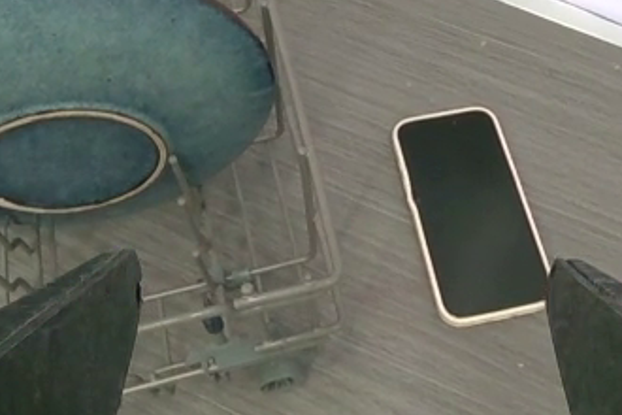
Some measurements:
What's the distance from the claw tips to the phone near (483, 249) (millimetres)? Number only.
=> 339
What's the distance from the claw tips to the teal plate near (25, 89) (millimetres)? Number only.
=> 209
